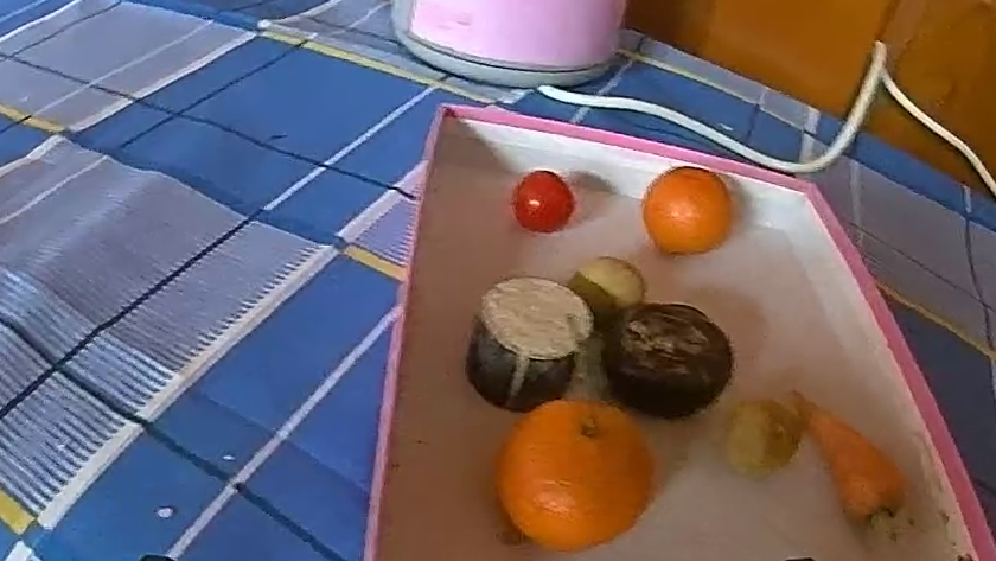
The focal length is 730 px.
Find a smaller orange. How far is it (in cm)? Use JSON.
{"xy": [687, 206], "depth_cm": 28.9}
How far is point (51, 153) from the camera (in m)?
0.301
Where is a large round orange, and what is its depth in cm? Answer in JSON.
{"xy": [574, 473], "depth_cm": 17.7}
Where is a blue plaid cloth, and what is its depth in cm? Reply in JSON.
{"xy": [68, 263], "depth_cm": 24.6}
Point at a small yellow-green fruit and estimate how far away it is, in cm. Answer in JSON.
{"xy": [761, 435], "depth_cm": 20.9}
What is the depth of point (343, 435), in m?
0.212
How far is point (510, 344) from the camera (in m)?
0.214
